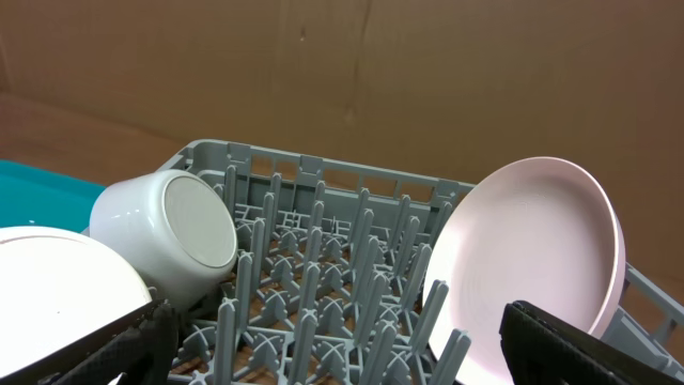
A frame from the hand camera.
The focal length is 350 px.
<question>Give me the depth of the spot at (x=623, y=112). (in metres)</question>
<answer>Approximately 0.493 m.</answer>
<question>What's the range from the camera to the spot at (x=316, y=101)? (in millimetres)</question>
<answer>Roughly 602 mm from the viewpoint.</answer>
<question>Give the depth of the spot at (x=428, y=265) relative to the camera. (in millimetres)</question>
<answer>338 mm from the camera.</answer>
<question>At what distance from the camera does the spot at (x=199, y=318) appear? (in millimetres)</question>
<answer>The spot at (x=199, y=318) sits about 298 mm away.</answer>
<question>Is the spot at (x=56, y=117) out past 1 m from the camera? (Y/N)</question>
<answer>N</answer>
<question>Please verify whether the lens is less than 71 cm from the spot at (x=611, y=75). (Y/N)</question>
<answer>Y</answer>
